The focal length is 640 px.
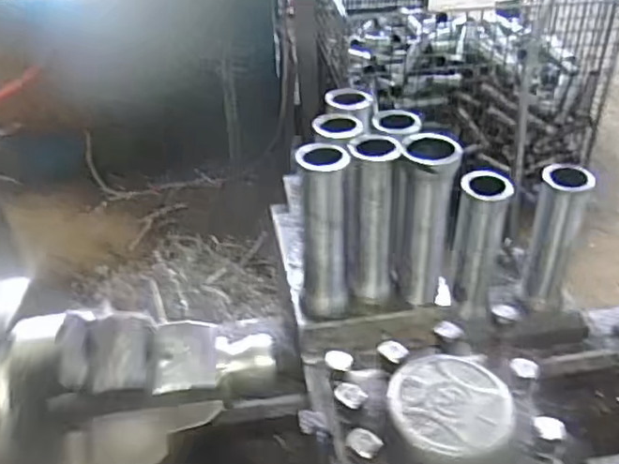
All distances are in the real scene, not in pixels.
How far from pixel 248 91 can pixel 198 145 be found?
34.9cm

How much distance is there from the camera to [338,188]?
25.07 inches

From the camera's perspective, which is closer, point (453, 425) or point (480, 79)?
point (453, 425)

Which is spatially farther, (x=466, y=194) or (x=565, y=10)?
(x=565, y=10)

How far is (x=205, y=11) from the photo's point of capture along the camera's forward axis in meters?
2.411

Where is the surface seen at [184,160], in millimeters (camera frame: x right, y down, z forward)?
(-511, -292, 2617)

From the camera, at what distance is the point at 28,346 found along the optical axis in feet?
1.543

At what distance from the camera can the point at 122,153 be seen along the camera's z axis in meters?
2.567

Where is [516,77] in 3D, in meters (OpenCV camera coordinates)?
(0.692, -0.518, 2.112)

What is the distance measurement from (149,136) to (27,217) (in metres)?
0.559

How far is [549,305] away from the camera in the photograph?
0.785 m

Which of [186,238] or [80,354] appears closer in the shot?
[80,354]

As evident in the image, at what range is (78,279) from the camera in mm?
2180

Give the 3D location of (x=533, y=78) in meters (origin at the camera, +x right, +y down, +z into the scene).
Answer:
(0.749, -0.515, 2.110)

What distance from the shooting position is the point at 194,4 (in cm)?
242.1

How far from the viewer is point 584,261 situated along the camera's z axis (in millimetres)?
2114

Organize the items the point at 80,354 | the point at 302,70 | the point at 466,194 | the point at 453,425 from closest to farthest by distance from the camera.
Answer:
the point at 453,425 < the point at 80,354 < the point at 466,194 < the point at 302,70

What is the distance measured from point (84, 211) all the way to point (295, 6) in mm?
1080

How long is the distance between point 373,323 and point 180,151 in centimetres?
203.9

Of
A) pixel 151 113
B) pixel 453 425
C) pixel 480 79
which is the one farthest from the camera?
pixel 151 113

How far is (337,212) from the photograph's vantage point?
25.78 inches

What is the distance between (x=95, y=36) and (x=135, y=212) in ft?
2.279

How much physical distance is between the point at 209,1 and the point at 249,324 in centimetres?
191.9
